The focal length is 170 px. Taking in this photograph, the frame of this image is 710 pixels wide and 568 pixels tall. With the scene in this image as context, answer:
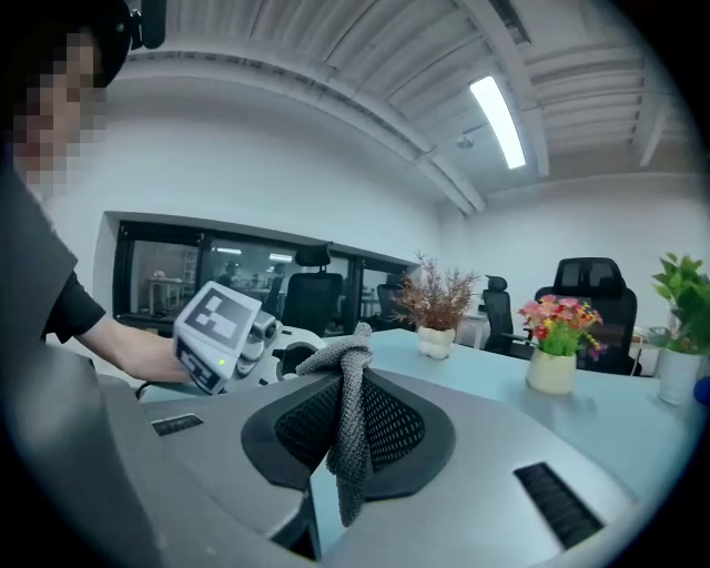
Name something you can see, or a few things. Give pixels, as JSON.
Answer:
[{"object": "grey knitted cloth", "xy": [344, 433]}]

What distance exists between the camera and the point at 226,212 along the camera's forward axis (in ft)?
4.289

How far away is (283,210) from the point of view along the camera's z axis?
62.74 inches

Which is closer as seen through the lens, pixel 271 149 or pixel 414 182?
pixel 271 149

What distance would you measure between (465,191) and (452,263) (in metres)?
1.344

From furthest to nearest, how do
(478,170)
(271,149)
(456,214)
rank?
(456,214)
(478,170)
(271,149)

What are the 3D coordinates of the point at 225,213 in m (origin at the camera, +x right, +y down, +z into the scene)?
(-1.220, -0.686, 1.301)

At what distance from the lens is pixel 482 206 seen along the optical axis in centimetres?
250.7

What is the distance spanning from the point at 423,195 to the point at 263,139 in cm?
276.9

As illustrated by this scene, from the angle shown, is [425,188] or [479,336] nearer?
[479,336]

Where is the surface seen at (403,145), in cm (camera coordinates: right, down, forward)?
(59.9, -169.5, 164.9)

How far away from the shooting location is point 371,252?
88.83 inches

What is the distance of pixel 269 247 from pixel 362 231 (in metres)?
1.169

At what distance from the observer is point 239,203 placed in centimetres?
135.8

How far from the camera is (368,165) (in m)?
2.140

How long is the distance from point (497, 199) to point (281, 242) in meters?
3.672

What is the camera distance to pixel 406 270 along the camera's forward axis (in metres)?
2.962

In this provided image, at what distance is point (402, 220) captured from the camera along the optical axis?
2552 mm
